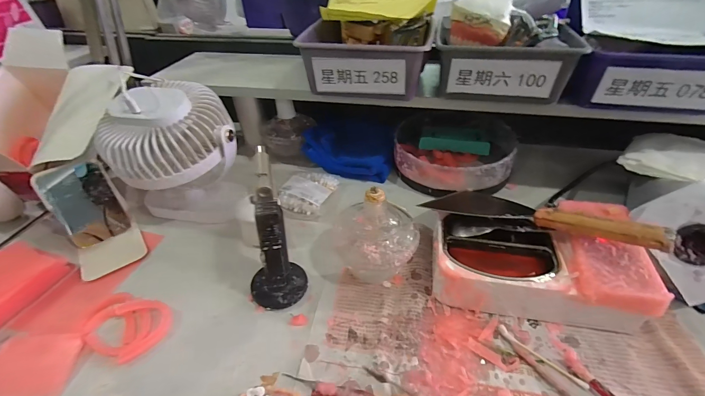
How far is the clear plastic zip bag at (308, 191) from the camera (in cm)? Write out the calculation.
Endpoints: (280, 188), (337, 188)
Physical size: about 8.2 cm
Size in pixels = 337 - 280 = 57 px
Focal length: about 320 px
Distance from the camera = focal length * physical size / size in pixels = 320 * 8.2 / 57 = 46.0 cm
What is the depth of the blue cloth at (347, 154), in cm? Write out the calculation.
Endpoints: (303, 141), (392, 154)
Physical size: about 14.2 cm
Size in pixels = sqrt((392 - 303)^2 + (154 - 141)^2) = 90 px
Distance from the camera = focal length * physical size / size in pixels = 320 * 14.2 / 90 = 50.5 cm
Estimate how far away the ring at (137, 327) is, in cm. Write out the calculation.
Endpoints: (80, 331), (169, 331)
Physical size: about 8.6 cm
Size in pixels = 169 - 80 = 89 px
Distance from the camera = focal length * physical size / size in pixels = 320 * 8.6 / 89 = 30.9 cm
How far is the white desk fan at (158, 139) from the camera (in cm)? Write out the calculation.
Endpoints: (168, 80), (168, 219)
Physical size: about 17.5 cm
Size in pixels = 219 - 80 = 139 px
Distance from the camera = focal length * physical size / size in pixels = 320 * 17.5 / 139 = 40.3 cm
